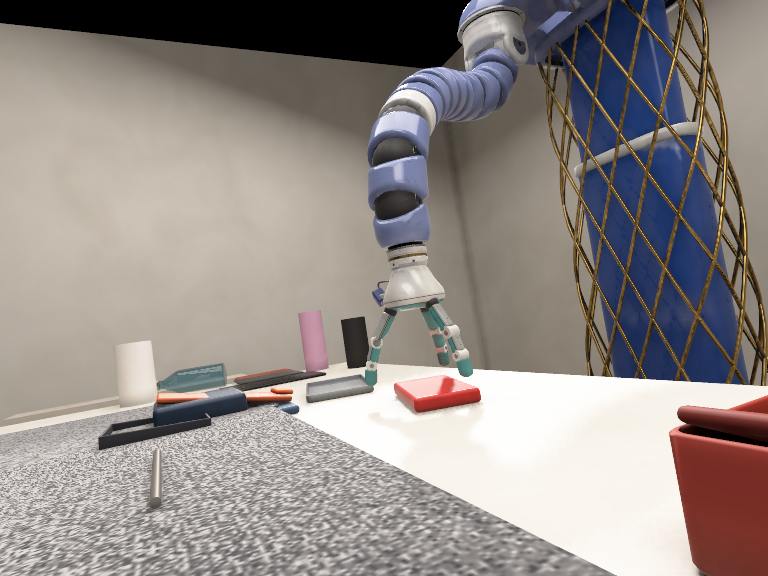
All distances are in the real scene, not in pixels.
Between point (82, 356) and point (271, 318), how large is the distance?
2.747ft

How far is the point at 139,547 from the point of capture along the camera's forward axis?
26.9 cm

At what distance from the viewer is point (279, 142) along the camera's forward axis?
2579 mm

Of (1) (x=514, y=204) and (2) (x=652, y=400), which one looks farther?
(1) (x=514, y=204)

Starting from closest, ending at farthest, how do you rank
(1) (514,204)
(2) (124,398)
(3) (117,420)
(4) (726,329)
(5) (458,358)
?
(5) (458,358), (3) (117,420), (4) (726,329), (2) (124,398), (1) (514,204)

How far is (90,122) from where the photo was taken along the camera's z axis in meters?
2.205

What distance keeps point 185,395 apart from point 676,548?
0.685 m

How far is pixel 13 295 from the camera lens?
2.005 metres

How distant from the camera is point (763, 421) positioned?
0.586ft

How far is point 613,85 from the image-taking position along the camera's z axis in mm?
1221

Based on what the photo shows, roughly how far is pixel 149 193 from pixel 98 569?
2325mm

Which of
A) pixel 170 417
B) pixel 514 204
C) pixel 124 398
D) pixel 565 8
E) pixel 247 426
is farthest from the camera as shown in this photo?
pixel 514 204

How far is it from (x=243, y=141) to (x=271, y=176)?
0.225m

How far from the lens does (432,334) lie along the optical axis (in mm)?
760

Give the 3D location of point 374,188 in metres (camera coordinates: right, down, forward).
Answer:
(-0.014, -0.144, 0.689)

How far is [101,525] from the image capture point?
314mm

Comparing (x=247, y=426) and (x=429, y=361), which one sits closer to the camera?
(x=247, y=426)

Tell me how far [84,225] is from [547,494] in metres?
2.380

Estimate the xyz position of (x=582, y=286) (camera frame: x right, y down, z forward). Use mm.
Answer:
(932, -7, 2238)

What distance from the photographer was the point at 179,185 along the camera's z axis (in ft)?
7.665

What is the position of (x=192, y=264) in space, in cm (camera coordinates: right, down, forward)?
(-93.2, -11.4, 231.8)

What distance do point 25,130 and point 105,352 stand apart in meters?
1.035

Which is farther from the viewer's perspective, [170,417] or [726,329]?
[726,329]
